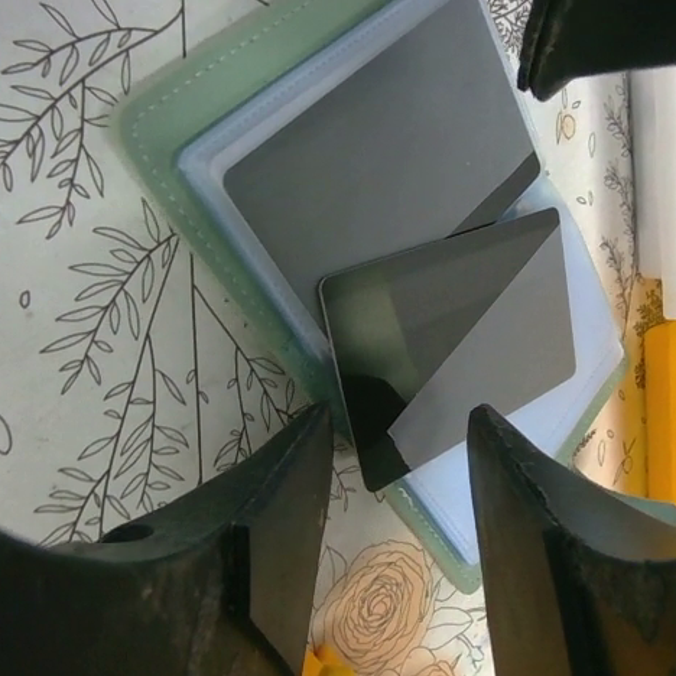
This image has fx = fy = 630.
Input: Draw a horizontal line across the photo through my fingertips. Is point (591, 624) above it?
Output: no
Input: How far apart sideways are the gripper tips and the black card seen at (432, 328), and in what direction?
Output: right: 0.9cm
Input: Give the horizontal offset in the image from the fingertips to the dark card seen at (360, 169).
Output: left: 0.8cm
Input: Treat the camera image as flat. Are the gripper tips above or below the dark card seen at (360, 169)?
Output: below
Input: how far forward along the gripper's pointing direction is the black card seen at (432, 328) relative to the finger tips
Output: 2.3cm
